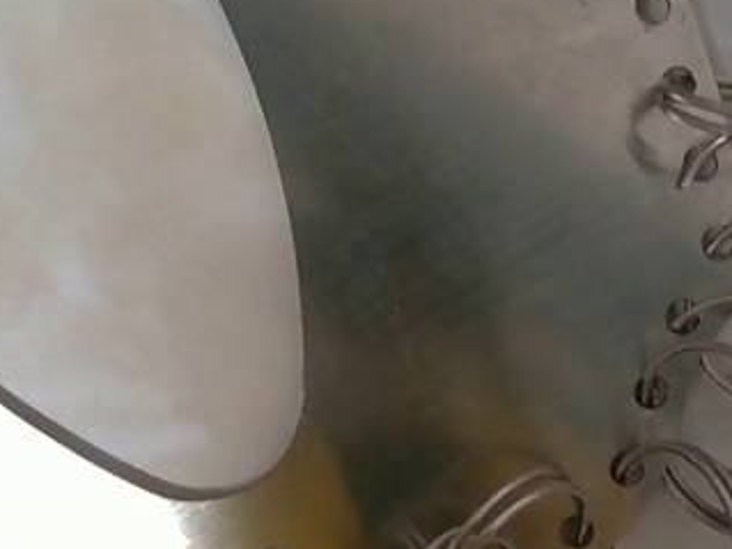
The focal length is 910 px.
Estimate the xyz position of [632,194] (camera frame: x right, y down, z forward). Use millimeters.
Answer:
(32, -10, 108)

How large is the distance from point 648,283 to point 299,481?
48mm

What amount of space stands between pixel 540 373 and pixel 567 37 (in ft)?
0.132

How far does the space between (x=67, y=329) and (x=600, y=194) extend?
65mm

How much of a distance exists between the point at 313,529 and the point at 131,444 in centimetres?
2.3

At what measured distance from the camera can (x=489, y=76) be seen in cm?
10.8

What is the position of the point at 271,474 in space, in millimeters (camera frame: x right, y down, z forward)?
(-11, 24, 108)

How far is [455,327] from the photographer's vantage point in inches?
4.24

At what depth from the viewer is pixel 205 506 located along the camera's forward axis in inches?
4.25

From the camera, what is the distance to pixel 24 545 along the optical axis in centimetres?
10.8

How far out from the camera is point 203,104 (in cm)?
10.8

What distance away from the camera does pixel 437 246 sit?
108 millimetres

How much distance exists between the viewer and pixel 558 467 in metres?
0.108

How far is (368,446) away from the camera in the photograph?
0.108 metres

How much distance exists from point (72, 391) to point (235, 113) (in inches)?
1.47

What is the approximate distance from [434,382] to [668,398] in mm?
29

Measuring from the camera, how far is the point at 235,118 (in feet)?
0.354

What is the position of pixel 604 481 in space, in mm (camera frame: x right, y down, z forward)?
(29, 25, 107)
